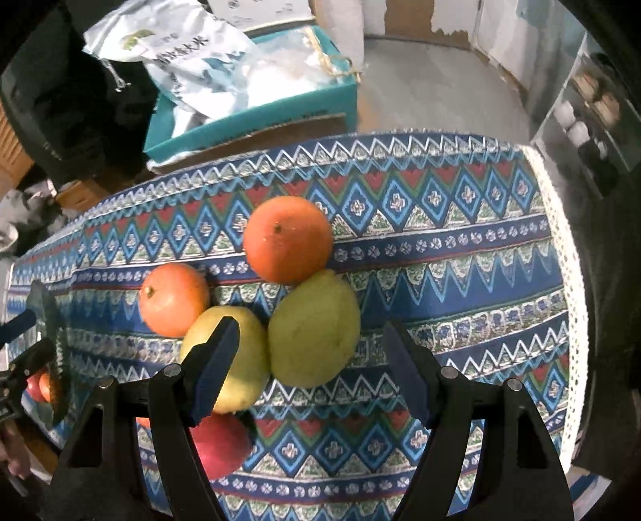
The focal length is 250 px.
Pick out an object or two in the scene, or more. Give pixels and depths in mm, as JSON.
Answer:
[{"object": "green pear", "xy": [315, 329], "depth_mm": 139}]

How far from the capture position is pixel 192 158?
344 mm

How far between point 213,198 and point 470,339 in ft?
0.870

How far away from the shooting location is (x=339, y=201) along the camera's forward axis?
21.4 cm

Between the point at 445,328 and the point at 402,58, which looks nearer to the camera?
the point at 445,328

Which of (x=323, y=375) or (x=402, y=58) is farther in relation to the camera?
(x=402, y=58)

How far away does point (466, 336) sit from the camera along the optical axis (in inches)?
6.63

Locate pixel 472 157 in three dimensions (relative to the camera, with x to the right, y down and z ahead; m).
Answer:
(0.160, -0.100, 0.190)

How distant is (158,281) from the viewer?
0.169 metres

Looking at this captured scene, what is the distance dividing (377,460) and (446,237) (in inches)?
7.91

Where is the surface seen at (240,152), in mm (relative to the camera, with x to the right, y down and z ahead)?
(-112, -171, 361)

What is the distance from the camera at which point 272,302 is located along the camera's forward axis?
0.677 ft

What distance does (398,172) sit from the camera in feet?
0.680

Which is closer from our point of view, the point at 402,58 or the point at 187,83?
the point at 187,83

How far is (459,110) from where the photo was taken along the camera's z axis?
0.703 metres

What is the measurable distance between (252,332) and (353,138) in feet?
0.625

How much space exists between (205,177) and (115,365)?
231mm

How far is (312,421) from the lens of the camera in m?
0.170
